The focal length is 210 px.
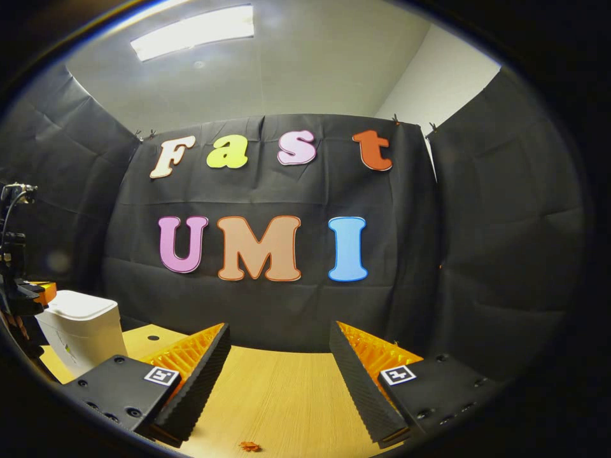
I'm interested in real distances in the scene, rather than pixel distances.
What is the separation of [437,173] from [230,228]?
3.644 feet

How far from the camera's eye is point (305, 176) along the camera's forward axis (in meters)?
0.996

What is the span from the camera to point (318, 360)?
0.692m

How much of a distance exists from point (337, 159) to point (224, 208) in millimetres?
631

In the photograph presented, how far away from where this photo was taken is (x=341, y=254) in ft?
2.872

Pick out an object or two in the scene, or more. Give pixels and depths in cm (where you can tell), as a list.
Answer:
- small brown scrap (249, 446)
- wooden table (268, 401): 38.6 cm

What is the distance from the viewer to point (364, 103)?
2.003 m

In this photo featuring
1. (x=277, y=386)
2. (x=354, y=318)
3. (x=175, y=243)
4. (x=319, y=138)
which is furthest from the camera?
(x=319, y=138)

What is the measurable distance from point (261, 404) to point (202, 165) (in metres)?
1.304

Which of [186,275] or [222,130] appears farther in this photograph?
[222,130]

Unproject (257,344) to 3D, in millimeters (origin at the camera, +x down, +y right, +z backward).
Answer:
(578, -198, -780)

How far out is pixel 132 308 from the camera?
0.809 meters

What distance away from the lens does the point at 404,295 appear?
0.810 metres

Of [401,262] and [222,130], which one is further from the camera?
[222,130]

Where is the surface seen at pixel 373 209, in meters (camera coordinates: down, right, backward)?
(-0.105, 0.311, -0.926)

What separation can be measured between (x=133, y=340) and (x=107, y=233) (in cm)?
93.5

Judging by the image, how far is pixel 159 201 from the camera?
39.82 inches

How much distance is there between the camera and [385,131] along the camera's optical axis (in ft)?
3.496
